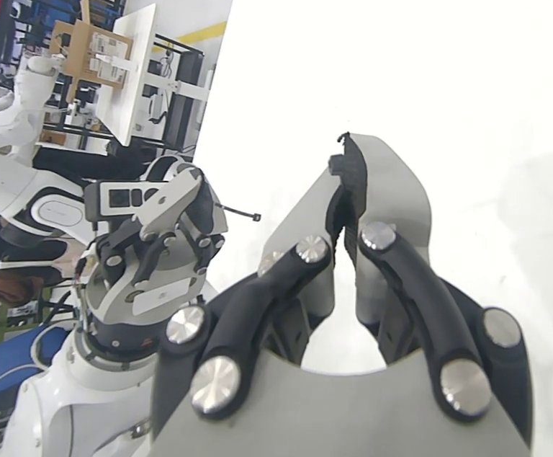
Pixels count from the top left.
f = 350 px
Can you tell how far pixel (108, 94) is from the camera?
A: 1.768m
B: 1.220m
A: 1.768m
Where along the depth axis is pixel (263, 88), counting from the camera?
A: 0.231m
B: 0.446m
B: 0.446m
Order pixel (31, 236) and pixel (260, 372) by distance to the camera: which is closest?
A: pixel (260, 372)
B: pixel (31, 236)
A: pixel (260, 372)
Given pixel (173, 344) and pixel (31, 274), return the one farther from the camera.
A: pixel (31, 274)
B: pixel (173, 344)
A: pixel (31, 274)
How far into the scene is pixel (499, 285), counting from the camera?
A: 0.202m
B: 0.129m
A: 0.202m
